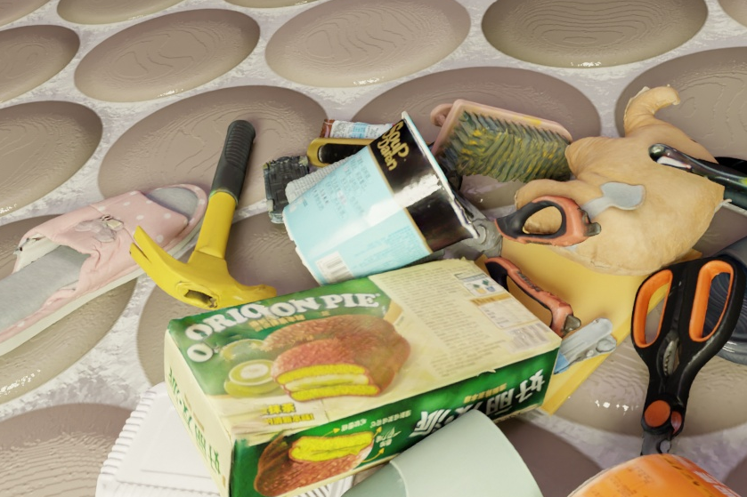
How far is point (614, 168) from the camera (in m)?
0.639
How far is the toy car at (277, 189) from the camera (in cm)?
81.0
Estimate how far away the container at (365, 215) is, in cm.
71.5
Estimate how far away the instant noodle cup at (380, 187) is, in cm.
61.4
